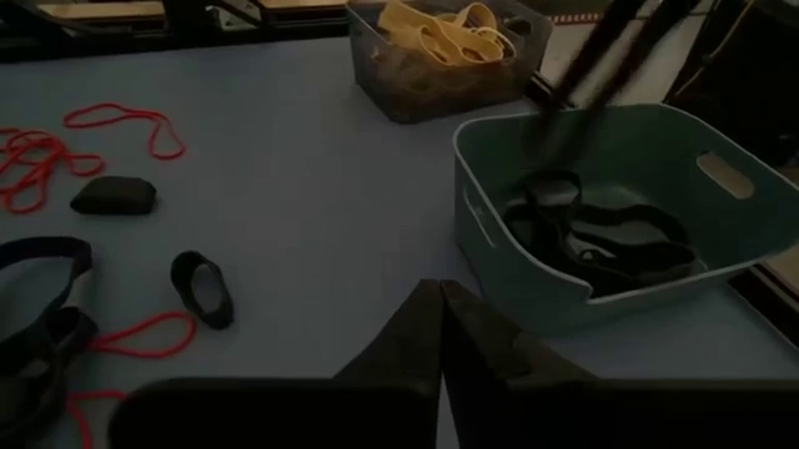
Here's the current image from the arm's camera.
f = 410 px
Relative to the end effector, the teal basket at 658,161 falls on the right.
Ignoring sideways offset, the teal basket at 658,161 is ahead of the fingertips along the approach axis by 9 in.
